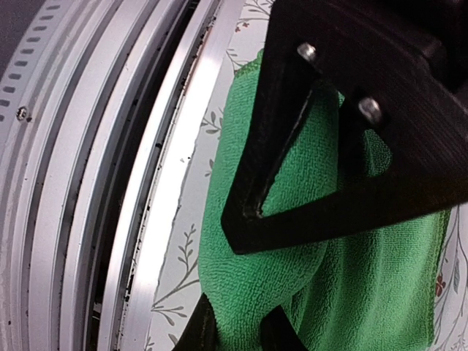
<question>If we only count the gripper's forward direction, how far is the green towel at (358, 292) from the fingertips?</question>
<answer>roughly 0.5 centimeters</answer>
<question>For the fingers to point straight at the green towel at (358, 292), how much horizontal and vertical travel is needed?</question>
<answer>right 5.9 centimeters, down 0.8 centimeters</answer>
